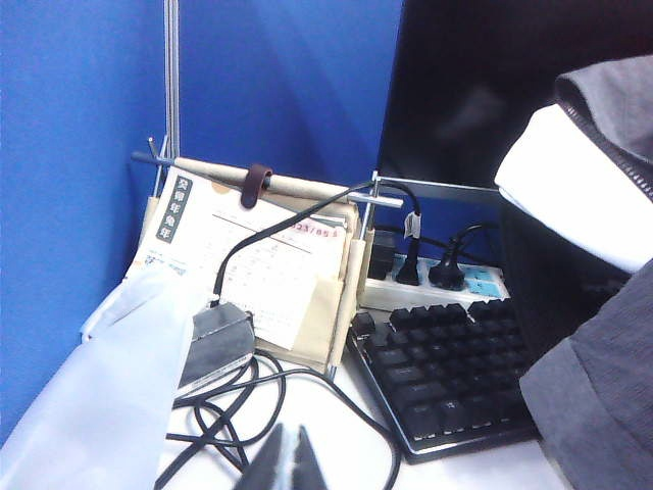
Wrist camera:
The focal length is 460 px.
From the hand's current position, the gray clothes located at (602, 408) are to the right.
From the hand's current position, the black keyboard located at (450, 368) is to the right.
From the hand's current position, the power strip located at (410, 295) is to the right.
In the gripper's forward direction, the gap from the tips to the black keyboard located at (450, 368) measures 215 millimeters.
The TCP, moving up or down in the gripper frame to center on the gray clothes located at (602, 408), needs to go 102 millimeters down.
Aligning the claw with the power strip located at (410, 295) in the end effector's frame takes 87 millimeters to the right and 208 millimeters down.
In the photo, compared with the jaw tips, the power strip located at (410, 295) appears higher.
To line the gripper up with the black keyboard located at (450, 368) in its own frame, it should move 100 millimeters to the right and 187 millimeters down.
